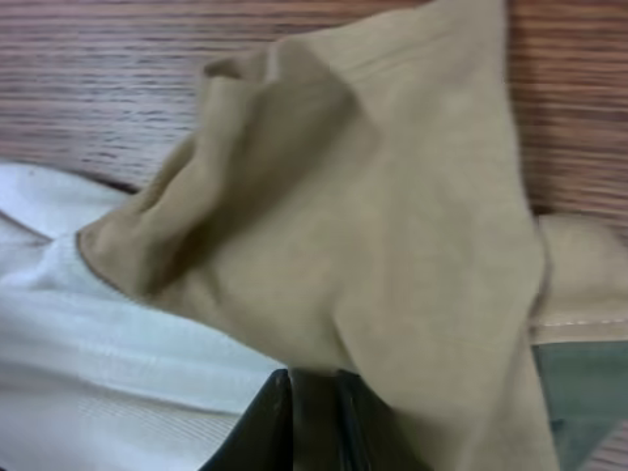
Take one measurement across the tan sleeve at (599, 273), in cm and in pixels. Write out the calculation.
True size: about 2.5 cm
Endpoints: (597, 222), (602, 341)
Size in pixels = sqrt((602 - 597)^2 + (341 - 222)^2) = 119 px
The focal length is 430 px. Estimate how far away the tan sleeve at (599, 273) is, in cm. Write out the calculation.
Distance = focal length * true size / size in pixels = 430 * 2.5 / 119 = 9.0 cm
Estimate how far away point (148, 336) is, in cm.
10.6
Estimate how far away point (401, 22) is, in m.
0.088
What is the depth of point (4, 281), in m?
0.112
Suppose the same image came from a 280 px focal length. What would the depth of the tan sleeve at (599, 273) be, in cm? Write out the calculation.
Distance = focal length * true size / size in pixels = 280 * 2.5 / 119 = 5.9 cm
